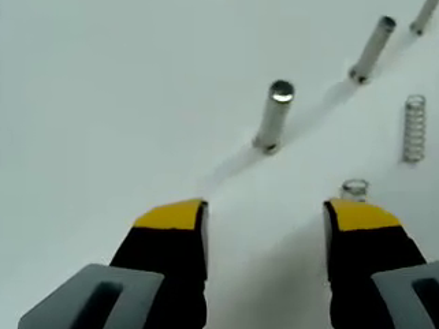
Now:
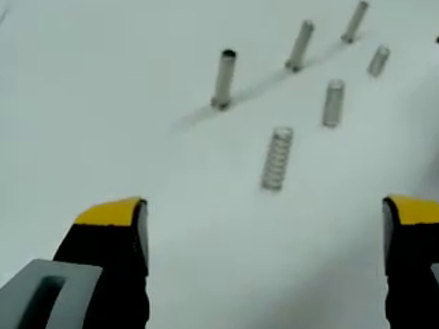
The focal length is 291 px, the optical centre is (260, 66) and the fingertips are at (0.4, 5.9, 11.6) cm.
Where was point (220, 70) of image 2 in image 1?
[269, 106]
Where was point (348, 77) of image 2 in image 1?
[424, 86]
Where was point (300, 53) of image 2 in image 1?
[372, 60]
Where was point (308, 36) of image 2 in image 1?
[385, 37]
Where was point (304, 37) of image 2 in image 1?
[380, 39]
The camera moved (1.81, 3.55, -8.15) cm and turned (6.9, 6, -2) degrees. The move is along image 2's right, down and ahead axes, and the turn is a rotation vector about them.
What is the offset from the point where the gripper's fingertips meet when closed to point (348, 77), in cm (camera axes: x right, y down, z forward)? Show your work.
In image 1: (424, 86)
Lens distortion: noticeable, but triangulation still works here
With the camera's turn undone = (424, 86) rotated by (-6.9, -6, 2) degrees = (387, 125)
Shift in y = 125 - 77 = 48 px
Pixels from centre = 125 - 66 = 59 px
Depth = (focal length * move down - pixels from centre * move ahead) / shift = (291 * 3.55 - 59 * (-8.15)) / 48 = (1033.05 - (-480.85)) / 48 = 1513.9 / 48 = 31.5 cm
Right of the camera ≈ 9.8 cm
Down from the camera ≈ 1.2 cm
From the fingertips = (right, down, depth) - fingertips = (9.8, 1.2, 31.5) - (0.4, 5.9, 11.6) = (9.4, -4.7, 19.9) cm
Between the fingers? no
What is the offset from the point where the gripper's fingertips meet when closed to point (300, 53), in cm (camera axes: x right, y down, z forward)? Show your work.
In image 1: (372, 60)
Lens distortion: small
With the camera's turn undone = (372, 60) rotated by (-6.9, -6, 2) degrees = (338, 98)
Shift in y = 98 - 53 = 45 px
Pixels from centre = 98 - 66 = 32 px
Depth = (focal length * move down - pixels from centre * move ahead) / shift = (291 * 3.55 - 32 * (-8.15)) / 45 = (1033.05 - (-260.8)) / 45 = 1293.85 / 45 = 28.8 cm
Right of the camera = (x - centre x) * depth / focal length = (300 - 260) * 28.8 / 291 = 4.0 cm
Down from the camera = (y - centre y) * depth / focal length = (53 - 66) * 28.8 / 291 = -1.3 cm
From the fingertips = (right, down, depth) - fingertips = (4.0, -1.3, 28.8) - (0.4, 5.9, 11.6) = (3.6, -7.2, 17.2) cm
Between the fingers? no
